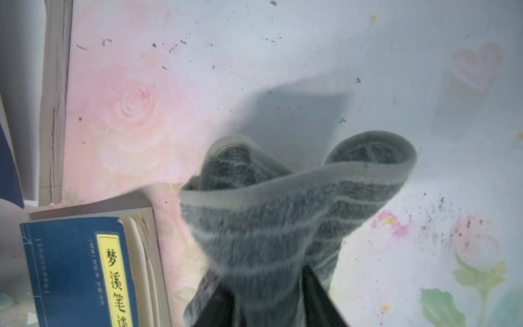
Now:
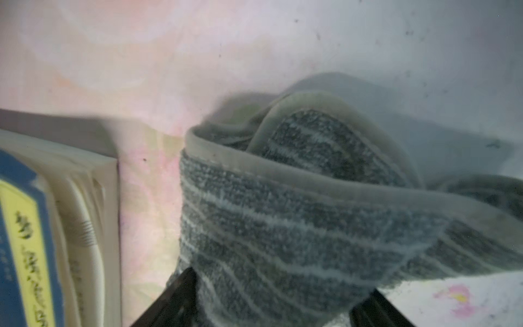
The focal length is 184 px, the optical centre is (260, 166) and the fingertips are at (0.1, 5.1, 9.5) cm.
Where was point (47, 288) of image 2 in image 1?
[126, 296]
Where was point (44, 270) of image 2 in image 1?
[124, 282]
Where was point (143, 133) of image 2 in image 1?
[162, 187]
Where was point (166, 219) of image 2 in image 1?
[184, 235]
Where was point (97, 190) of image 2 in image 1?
[144, 224]
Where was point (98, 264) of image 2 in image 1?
[151, 273]
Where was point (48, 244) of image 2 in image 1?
[126, 262]
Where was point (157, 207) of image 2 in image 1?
[177, 229]
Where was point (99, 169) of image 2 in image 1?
[144, 212]
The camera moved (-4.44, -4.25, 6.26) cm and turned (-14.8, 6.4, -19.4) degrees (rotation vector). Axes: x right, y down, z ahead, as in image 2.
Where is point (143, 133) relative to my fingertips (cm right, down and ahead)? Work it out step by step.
Same point in image 1: (162, 187)
Lens distortion: small, but non-square pixels can throw off triangulation
Estimated depth ≈ 9.2 cm
Right of the camera ≈ -6.0 cm
Down from the camera ≈ -1.5 cm
From the fingertips = (right, down, depth) - fingertips = (-6.0, -1.5, 9.2) - (0.1, 5.1, 9.5) = (-6.1, -6.6, -0.3) cm
Between the fingers? no
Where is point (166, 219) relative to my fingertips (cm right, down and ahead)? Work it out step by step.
Same point in image 1: (184, 235)
Lens distortion: small
Corrected for the turn = (184, 235) rotated by (14.8, -6.4, 19.4) degrees = (152, 155)
Parallax in y = 155 - 219 = -64 px
Pixels from centre = 155 - 166 = -11 px
Depth = (focal length · move down - pixels from centre · move ahead) / parallax = (184 · (-4.25) - (-11) · 6.26) / (-64) = (-782 - (-68.86)) / (-64) = -713.14 / (-64) = 11.1 cm
Right of the camera ≈ -5.7 cm
Down from the camera ≈ 3.0 cm
From the fingertips = (right, down, depth) - fingertips = (-5.7, 3.0, 11.1) - (0.1, 5.1, 9.5) = (-5.8, -2.1, 1.6) cm
Between the fingers? no
